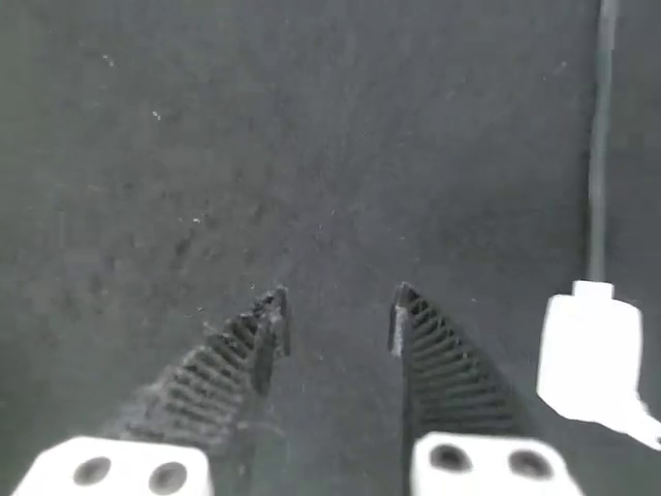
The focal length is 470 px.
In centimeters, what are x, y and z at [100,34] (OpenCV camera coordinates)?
(-8.5, -7.9, 18.0)

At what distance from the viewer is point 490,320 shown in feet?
0.680

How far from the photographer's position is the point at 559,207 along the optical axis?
20.0 centimetres

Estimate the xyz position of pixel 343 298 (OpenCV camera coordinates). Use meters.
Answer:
(0.008, 0.025, 0.204)

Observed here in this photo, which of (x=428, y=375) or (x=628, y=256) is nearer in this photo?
(x=428, y=375)

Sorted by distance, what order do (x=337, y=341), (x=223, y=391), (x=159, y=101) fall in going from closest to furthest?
1. (x=223, y=391)
2. (x=159, y=101)
3. (x=337, y=341)

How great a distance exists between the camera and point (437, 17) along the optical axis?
0.184 metres

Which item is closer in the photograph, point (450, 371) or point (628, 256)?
point (450, 371)

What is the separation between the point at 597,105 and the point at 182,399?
193 mm

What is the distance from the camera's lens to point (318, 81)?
0.187m

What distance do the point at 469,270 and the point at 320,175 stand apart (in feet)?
0.250

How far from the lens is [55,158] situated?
18.8 centimetres

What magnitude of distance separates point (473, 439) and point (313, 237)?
129 mm

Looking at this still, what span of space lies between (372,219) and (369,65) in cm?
6.2

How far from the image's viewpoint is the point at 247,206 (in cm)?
19.5

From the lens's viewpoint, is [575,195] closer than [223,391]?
No

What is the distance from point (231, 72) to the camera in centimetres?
18.4

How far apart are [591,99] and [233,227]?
6.14 inches

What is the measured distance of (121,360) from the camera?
0.206 meters

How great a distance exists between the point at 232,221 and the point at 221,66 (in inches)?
2.41

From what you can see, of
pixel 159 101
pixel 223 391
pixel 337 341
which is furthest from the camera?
pixel 337 341

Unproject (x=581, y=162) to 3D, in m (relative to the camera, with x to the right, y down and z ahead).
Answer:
(0.107, -0.033, 0.197)

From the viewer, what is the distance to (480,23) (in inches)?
7.29
